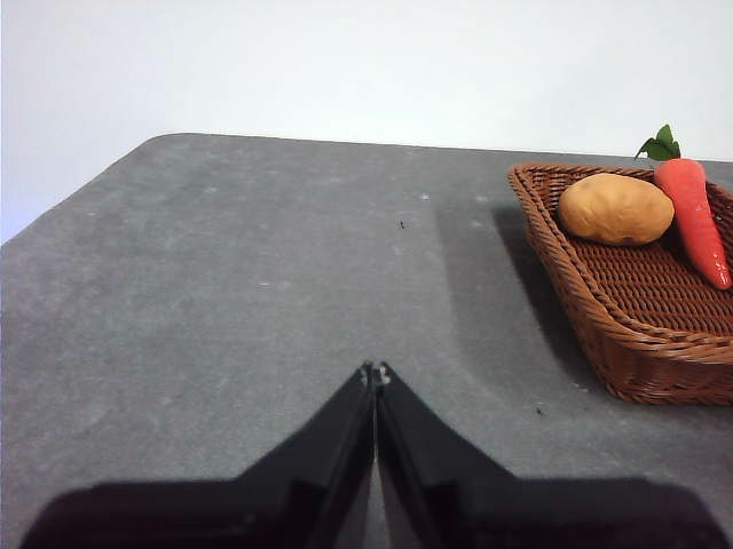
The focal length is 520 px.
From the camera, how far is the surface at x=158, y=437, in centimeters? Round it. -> Roughly 27 centimeters.
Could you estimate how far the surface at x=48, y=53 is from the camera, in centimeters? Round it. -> About 67 centimeters.
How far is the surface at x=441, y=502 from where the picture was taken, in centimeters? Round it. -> The camera is 6 centimeters from the surface at x=441, y=502.
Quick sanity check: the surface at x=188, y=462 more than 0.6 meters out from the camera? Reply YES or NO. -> NO.
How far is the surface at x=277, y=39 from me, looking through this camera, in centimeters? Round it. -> 67 centimeters or so.
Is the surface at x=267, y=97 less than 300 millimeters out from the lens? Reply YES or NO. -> NO.
